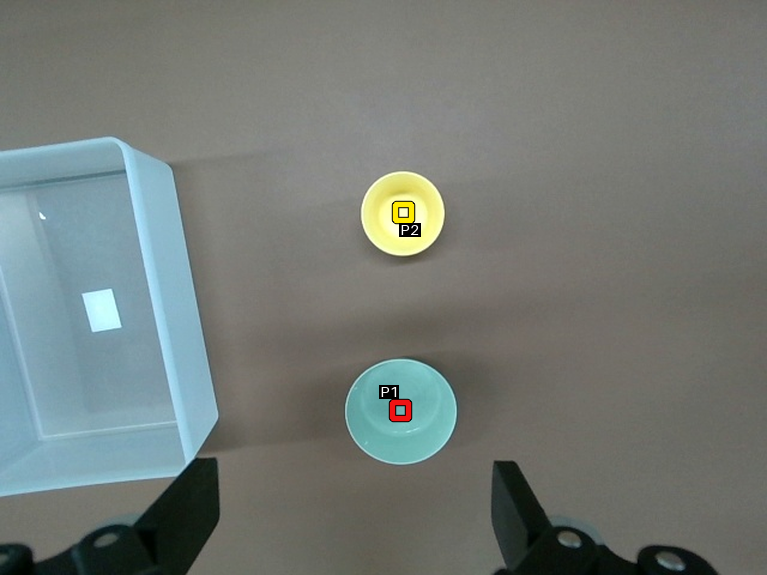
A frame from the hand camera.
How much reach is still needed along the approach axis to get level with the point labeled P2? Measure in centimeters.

35.4 centimeters

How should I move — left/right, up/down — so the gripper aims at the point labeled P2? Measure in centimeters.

2.7 centimeters right, then 11.9 centimeters up

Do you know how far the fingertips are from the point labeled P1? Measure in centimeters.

39.6 centimeters

